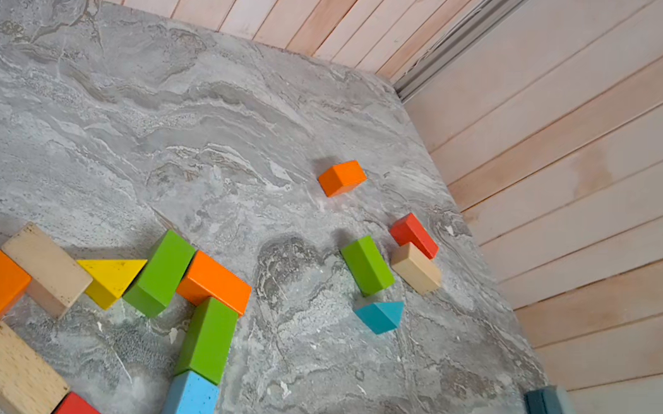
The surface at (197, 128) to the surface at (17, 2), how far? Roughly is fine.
212 millimeters

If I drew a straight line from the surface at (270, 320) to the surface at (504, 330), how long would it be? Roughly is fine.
442 millimeters

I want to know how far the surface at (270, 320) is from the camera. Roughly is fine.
403 millimeters

